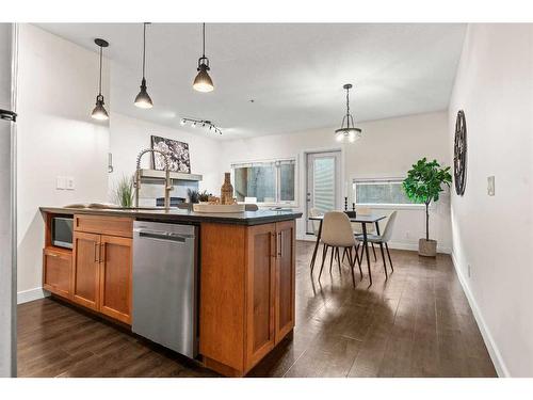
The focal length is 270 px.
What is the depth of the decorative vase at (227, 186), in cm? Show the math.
Edges: (227, 172), (227, 204)
Real size: about 22.1 cm
Size in pixels = 204 - 172 = 32 px
Distance from the camera = focal length * real size / size in pixels = 270 * 22.1 / 32 = 186.5 cm
